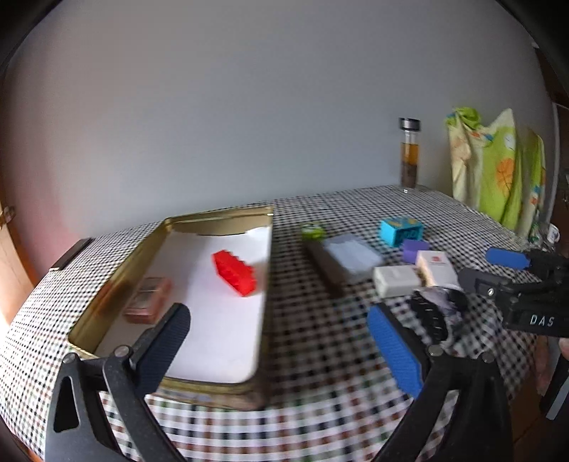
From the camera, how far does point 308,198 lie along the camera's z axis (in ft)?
1.720

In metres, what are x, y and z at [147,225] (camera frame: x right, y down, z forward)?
(-0.335, -0.045, 0.486)

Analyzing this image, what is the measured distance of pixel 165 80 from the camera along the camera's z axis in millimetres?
358

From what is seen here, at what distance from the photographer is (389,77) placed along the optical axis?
1.388 feet

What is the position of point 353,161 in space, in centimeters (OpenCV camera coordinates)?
(20.2, -21.8, 53.4)

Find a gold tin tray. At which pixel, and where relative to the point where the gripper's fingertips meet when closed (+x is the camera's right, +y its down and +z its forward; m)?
[107,291], offset (-0.201, 0.022, 0.062)

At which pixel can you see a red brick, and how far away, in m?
[234,272], 0.226 m

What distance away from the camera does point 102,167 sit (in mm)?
419

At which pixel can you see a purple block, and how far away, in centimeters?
[414,251], 25.5 centimeters

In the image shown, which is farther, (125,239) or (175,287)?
(125,239)

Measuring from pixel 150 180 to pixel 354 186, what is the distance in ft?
1.798

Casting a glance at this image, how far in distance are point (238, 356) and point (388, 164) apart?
0.618 meters

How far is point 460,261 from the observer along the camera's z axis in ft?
0.798

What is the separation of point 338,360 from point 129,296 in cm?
25.9

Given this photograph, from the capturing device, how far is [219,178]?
50.2cm

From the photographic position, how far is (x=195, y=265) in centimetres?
29.5

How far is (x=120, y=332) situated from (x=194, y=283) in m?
0.116

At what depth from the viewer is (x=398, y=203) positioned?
46.0 cm

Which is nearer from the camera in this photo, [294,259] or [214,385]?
[214,385]

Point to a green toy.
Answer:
(313,230)

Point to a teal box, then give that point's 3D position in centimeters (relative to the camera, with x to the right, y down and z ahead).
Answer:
(399, 230), at (18.4, -1.8, 29.2)

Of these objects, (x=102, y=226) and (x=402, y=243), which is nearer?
(x=402, y=243)

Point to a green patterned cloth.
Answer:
(497,167)
